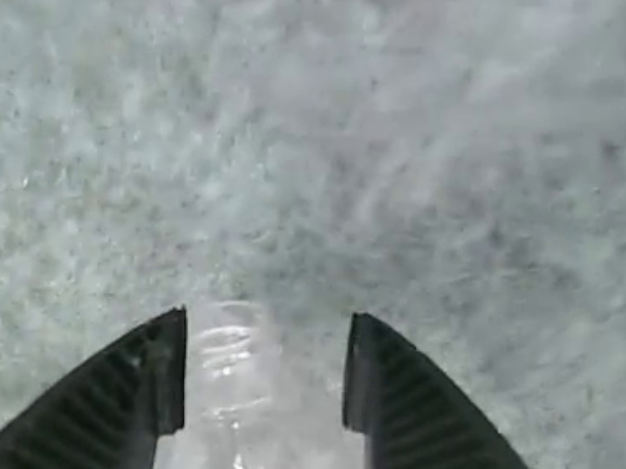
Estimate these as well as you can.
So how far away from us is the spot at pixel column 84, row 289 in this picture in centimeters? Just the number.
15.0

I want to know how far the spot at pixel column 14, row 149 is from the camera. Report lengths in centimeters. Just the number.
13.9

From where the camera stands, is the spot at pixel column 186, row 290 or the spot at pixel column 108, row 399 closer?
spot at pixel column 108, row 399

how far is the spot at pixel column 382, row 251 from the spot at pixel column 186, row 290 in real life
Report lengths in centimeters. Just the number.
4.0

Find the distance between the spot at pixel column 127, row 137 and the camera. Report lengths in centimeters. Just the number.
14.0

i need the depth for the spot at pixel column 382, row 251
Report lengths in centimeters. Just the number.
15.5

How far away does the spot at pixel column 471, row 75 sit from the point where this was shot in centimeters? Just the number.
14.4

